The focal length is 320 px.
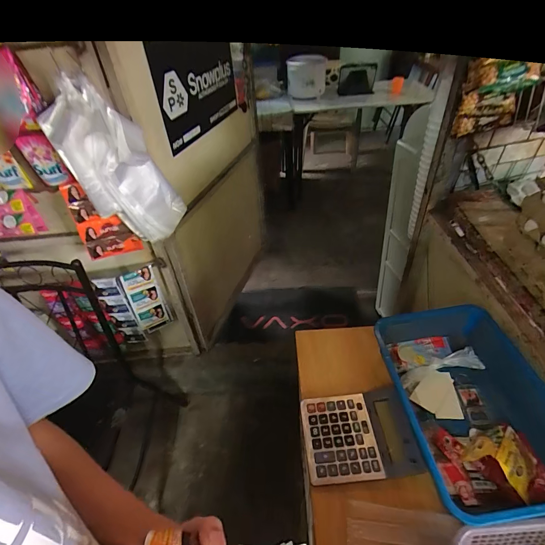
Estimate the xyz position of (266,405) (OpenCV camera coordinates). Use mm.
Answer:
(-23, 547, 1326)

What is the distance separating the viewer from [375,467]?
541mm

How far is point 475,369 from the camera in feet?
2.175

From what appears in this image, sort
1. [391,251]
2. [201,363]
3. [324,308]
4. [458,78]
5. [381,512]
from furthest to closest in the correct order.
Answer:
[324,308]
[391,251]
[201,363]
[458,78]
[381,512]

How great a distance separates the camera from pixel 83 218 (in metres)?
0.817

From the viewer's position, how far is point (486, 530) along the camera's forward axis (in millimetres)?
429

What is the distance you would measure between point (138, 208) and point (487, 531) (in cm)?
86.0

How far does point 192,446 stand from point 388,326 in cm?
102.3

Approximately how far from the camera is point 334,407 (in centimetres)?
61.5

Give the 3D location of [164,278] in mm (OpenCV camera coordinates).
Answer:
(-351, 18, 1047)

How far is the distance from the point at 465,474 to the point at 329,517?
0.236m

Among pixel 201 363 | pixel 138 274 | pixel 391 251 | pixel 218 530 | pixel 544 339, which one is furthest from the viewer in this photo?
pixel 391 251

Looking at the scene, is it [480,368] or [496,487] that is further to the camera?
[480,368]

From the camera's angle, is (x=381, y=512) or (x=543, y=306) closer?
(x=381, y=512)

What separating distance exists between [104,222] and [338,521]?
82.3cm

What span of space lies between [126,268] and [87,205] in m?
0.264

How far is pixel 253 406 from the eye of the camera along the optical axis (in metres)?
1.331

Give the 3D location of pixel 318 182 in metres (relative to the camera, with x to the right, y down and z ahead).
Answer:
(0.391, -0.764, 2.748)

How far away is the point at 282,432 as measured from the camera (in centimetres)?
129.5

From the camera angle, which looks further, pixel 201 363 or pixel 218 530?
pixel 201 363

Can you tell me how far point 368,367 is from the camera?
0.680 m

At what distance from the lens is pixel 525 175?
0.950 meters

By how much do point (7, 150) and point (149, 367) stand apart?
86.1cm
